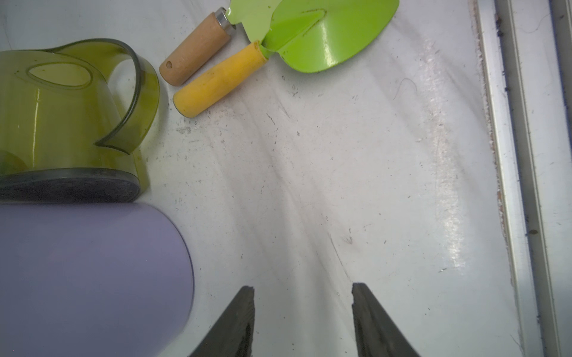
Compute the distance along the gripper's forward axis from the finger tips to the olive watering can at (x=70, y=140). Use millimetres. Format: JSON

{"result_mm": 94}

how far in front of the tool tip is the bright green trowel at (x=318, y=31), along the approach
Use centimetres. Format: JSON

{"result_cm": 12.0}

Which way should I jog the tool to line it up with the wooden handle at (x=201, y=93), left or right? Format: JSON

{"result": "left"}

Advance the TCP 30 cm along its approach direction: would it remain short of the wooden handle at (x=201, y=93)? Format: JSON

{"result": false}

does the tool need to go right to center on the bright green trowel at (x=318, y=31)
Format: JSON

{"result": true}

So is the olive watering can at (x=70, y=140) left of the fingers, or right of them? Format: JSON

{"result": "left"}

